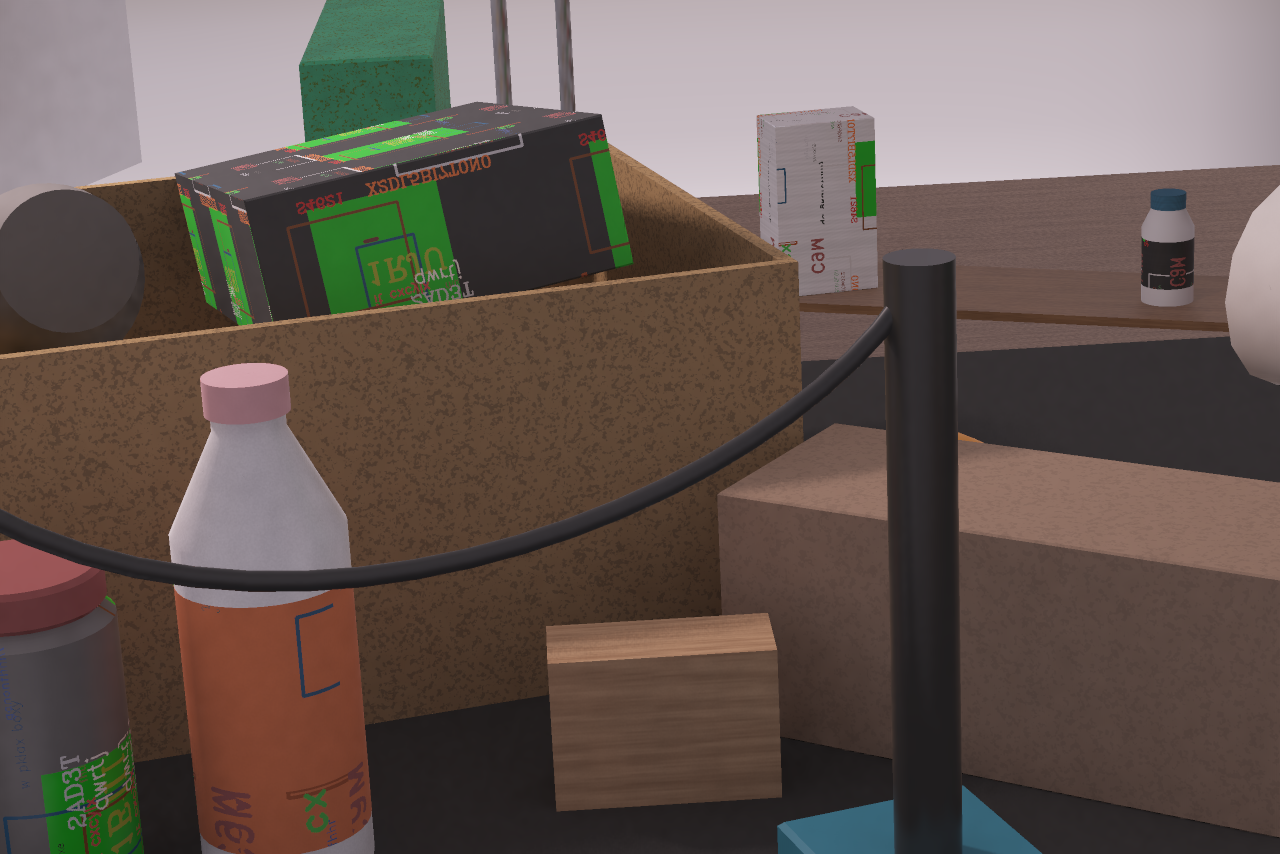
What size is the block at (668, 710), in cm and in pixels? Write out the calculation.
True span: about 8.4 cm
Endpoints: (551, 718), (778, 704)
Span in the image = sqrt((778 - 551)^2 + (718 - 704)^2) = 227 px
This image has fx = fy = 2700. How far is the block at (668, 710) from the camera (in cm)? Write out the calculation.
Depth = focal length * true span / span in the image = 2700 * 8.4 / 227 = 99.9 cm
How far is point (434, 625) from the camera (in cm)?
108.8
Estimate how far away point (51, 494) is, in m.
1.026
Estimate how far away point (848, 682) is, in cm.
103.5
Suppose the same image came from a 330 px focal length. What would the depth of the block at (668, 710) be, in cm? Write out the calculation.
Depth = focal length * true span / span in the image = 330 * 8.4 / 227 = 12.2 cm
